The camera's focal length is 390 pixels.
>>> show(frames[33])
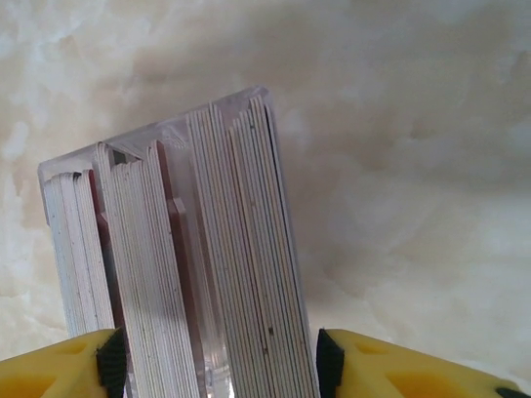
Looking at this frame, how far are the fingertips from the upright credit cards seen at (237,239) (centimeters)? 2.7
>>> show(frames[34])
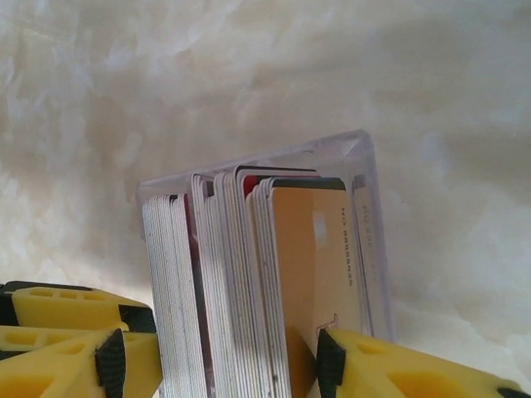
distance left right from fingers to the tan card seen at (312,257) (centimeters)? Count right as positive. 2.5
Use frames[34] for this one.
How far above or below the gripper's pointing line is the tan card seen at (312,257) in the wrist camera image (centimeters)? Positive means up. 1.4
